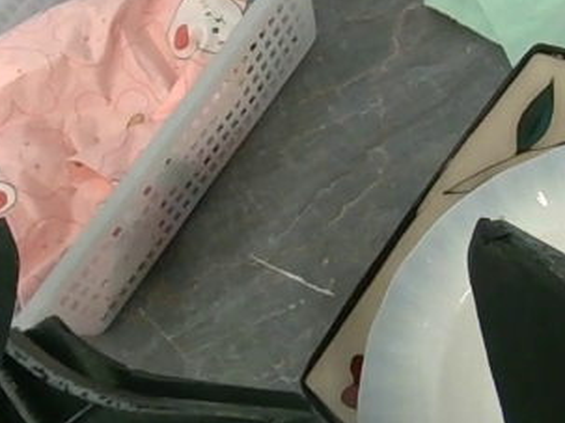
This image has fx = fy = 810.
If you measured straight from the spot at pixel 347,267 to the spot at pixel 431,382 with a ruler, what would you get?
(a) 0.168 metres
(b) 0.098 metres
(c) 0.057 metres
(a)
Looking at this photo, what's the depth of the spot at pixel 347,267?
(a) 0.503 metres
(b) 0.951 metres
(a)
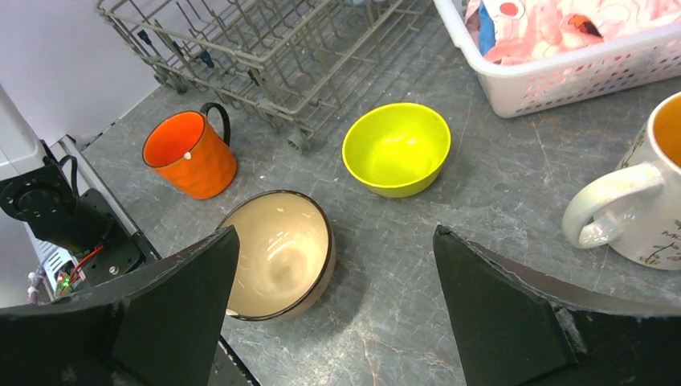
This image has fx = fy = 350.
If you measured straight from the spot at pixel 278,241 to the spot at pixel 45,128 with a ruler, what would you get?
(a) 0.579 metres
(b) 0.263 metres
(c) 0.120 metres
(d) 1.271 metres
(a)
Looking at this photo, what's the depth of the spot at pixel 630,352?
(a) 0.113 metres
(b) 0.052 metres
(b)
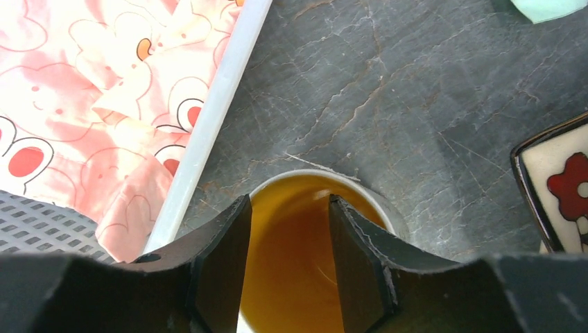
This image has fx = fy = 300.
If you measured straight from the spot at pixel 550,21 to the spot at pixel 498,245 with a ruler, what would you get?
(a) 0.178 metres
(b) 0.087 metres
(a)
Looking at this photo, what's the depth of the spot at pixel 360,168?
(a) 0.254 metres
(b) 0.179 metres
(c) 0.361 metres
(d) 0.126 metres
(a)
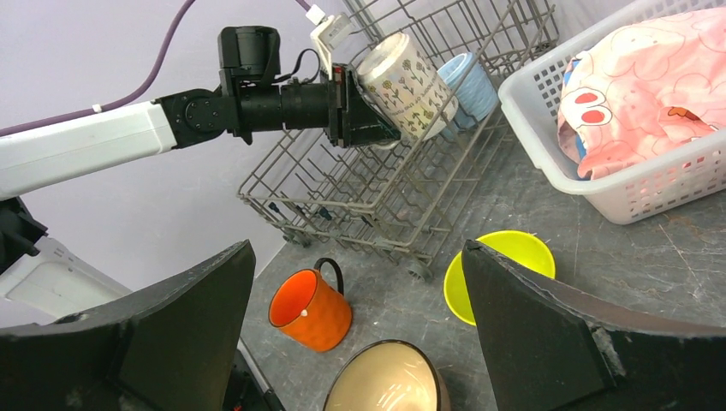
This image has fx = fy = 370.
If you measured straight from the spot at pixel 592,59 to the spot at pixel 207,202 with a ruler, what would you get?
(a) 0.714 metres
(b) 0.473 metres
(a)
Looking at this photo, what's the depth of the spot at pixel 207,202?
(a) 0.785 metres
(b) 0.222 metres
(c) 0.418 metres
(a)
